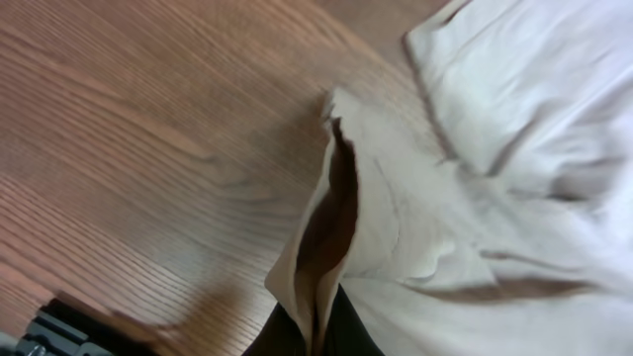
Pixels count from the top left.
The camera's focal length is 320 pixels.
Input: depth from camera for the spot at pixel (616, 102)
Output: 26.9 centimeters
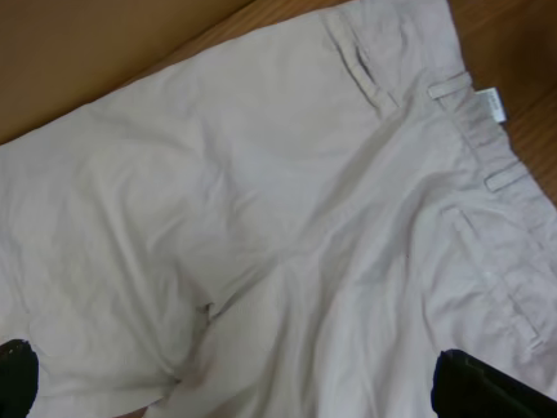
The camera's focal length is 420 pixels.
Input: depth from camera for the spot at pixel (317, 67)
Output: 45.1 centimeters
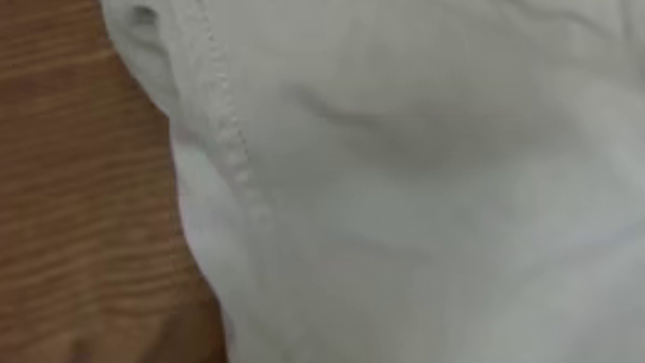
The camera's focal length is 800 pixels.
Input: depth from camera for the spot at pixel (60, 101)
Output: 29.2 centimeters
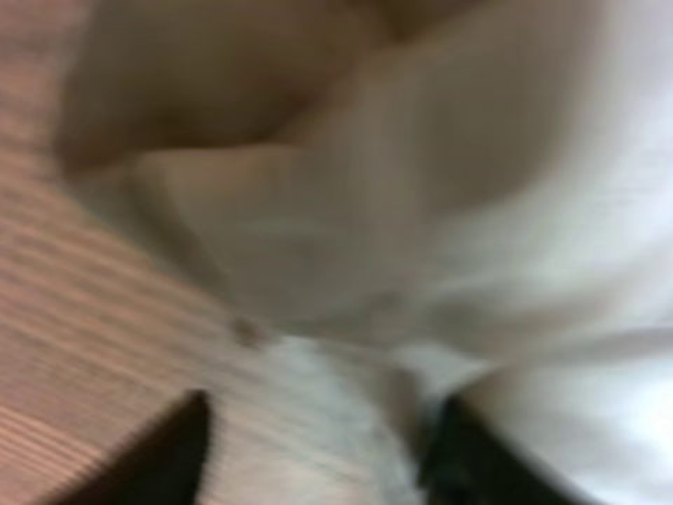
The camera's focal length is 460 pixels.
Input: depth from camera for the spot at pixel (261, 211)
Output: 8.2 centimeters
